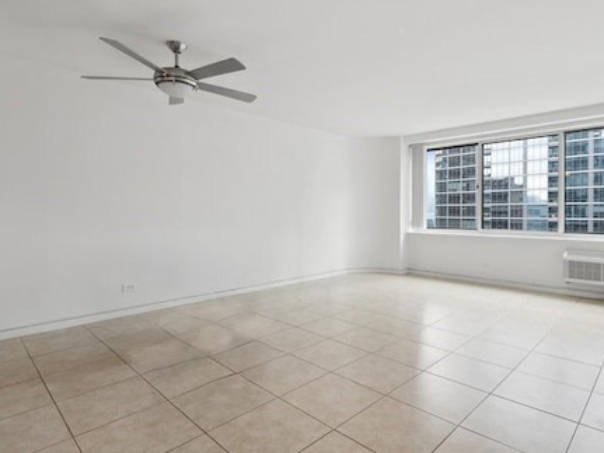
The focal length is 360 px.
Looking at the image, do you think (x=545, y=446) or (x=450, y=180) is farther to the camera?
(x=450, y=180)

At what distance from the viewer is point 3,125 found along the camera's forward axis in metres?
3.71

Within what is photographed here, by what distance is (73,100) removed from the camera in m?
4.03

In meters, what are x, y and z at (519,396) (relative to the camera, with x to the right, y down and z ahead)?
(1.48, 1.15, 2.37)

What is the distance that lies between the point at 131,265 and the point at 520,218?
5.79 metres

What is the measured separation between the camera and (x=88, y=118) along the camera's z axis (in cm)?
413

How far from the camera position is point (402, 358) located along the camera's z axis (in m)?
3.06

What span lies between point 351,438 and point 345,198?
5198 millimetres

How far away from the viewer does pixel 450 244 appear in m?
6.31

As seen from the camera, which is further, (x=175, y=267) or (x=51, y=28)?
(x=175, y=267)

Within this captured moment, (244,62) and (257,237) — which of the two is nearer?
(244,62)

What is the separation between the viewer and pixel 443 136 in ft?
20.6

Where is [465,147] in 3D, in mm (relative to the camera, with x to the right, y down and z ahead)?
(3066, -1465, 6433)

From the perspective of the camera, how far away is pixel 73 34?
3.18m

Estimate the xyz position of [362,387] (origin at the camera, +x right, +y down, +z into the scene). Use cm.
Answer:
(44, 113, 259)

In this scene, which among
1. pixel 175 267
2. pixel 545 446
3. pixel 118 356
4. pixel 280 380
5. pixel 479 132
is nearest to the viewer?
pixel 545 446

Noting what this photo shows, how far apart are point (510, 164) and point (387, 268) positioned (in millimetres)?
2903

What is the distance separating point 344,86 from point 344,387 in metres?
3.19

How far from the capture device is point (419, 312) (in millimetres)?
4360

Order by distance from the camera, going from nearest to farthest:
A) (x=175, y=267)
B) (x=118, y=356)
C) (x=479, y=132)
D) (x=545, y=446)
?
(x=545, y=446), (x=118, y=356), (x=175, y=267), (x=479, y=132)

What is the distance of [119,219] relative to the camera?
4408 mm

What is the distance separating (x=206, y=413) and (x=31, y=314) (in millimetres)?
2580

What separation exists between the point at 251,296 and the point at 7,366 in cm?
268
